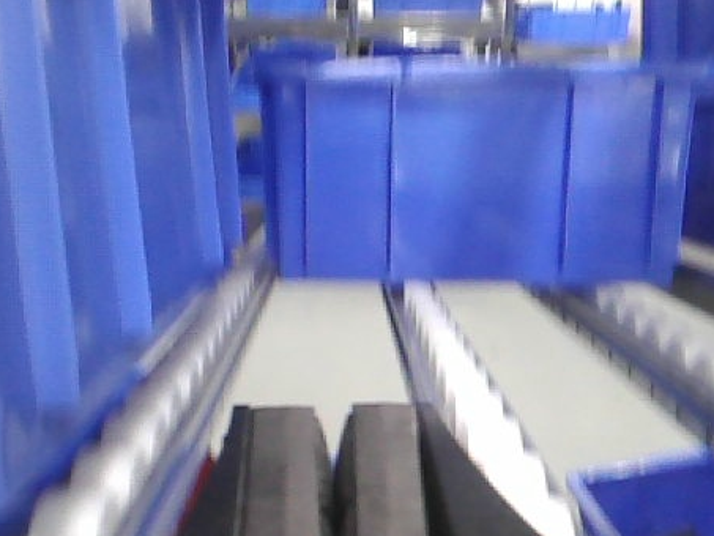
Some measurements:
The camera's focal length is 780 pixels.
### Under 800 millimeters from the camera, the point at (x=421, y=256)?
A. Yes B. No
A. Yes

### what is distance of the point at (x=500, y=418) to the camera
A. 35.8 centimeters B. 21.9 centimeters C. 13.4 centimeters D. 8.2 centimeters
A. 35.8 centimeters

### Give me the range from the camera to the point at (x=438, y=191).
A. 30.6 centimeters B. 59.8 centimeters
B. 59.8 centimeters

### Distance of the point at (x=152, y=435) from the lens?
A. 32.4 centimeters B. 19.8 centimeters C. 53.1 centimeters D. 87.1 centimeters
A. 32.4 centimeters

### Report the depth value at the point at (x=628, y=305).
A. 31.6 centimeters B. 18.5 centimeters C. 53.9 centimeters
C. 53.9 centimeters

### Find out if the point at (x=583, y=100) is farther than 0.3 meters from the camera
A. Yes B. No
A. Yes

